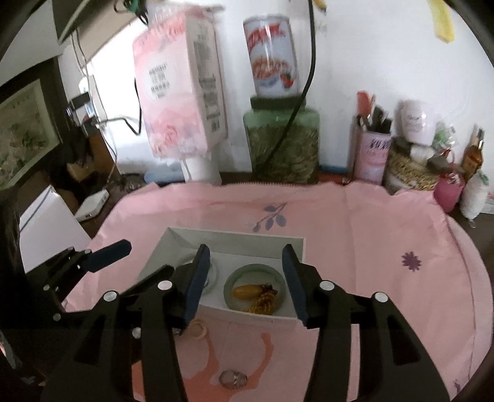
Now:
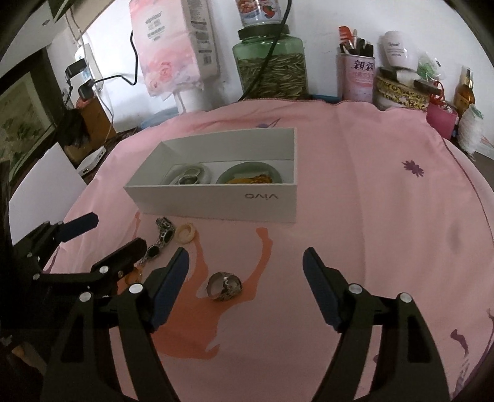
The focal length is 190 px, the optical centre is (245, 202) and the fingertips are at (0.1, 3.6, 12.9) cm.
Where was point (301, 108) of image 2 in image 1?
[311, 192]
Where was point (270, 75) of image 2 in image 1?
[282, 156]
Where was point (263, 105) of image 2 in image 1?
[273, 191]
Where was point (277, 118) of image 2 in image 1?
[285, 202]
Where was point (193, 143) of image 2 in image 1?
[202, 235]
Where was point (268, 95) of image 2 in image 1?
[279, 175]
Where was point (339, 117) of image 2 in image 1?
[348, 200]
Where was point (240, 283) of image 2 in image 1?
[246, 377]
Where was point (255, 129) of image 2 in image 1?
[265, 229]
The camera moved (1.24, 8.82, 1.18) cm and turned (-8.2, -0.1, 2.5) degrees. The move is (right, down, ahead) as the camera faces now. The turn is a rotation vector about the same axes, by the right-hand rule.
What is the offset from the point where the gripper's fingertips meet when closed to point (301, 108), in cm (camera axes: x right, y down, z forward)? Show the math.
Same point in image 1: (311, 192)
Lens distortion: too large to triangulate
Depth ≈ 26.2 cm
Right of the camera ≈ 8.8 cm
Down from the camera ≈ -14.7 cm
Offset = (right, down, depth) - fingertips = (8.8, -14.7, 26.2) - (0.1, 3.6, 12.9) = (8.7, -18.3, 13.3) cm
Between the fingers? no
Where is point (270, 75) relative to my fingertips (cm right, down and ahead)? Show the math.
Same point in image 1: (282, 156)
Lens distortion: too large to triangulate
Depth ≈ 24.5 cm
Right of the camera ≈ 3.8 cm
Down from the camera ≈ -19.5 cm
Offset = (right, down, depth) - fingertips = (3.8, -19.5, 24.5) - (0.1, 3.6, 12.9) = (3.7, -23.1, 11.6) cm
Between the fingers? no
